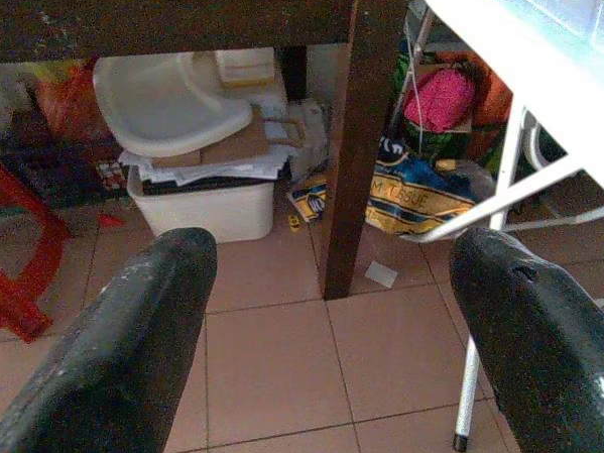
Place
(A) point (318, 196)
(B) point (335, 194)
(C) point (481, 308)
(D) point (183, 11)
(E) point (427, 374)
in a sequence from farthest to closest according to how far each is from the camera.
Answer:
1. (A) point (318, 196)
2. (E) point (427, 374)
3. (B) point (335, 194)
4. (D) point (183, 11)
5. (C) point (481, 308)

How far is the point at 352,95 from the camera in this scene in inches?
20.95

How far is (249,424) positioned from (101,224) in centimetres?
67.0

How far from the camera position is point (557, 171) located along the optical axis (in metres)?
0.503

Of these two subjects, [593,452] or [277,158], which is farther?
[277,158]

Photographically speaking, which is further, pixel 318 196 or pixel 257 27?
pixel 318 196

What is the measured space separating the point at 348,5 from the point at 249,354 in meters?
0.706

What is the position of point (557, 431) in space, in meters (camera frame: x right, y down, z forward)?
(0.039, 0.031, 0.061)

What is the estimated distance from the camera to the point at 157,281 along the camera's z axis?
7.1 cm

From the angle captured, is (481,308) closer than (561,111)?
Yes

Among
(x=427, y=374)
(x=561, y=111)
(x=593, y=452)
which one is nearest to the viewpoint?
(x=593, y=452)

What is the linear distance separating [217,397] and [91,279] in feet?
1.441

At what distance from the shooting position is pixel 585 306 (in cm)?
6.5

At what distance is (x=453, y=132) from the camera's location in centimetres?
97.3

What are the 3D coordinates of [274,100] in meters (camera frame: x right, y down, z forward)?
(-0.067, -0.306, 0.989)

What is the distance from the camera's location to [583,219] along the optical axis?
38.12 inches

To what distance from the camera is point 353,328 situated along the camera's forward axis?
0.927m

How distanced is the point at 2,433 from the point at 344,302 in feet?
3.075

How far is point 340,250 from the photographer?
81.6 cm

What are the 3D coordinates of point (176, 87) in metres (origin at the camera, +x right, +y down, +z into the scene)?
(-0.303, -0.337, 0.988)

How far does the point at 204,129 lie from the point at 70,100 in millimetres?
348

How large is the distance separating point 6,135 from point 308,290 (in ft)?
2.689

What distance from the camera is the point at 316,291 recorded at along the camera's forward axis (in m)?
0.987
